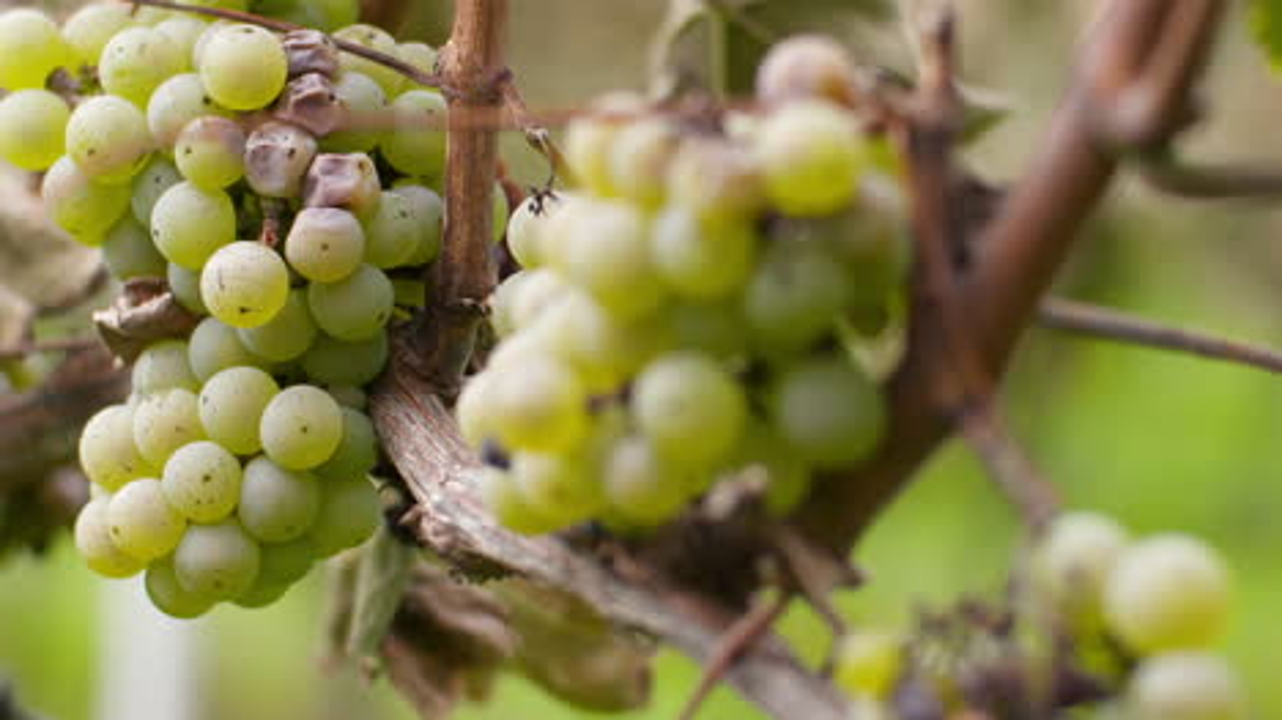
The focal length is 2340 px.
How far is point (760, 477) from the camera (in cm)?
29.6
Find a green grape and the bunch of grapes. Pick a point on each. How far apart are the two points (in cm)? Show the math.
Green grape: at (1168, 595), depth ≈ 26.9 cm
Bunch of grapes: at (694, 305), depth ≈ 29.0 cm
Gap in the image plane ≈ 6.4 cm
Depth gap = 29.0 − 26.9 = 2.1 cm
Total distance = √(gap in the image plane² + depth gap²) = √(6.4² + 2.1²) = 6.7 cm
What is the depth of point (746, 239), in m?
0.284
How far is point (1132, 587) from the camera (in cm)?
27.1
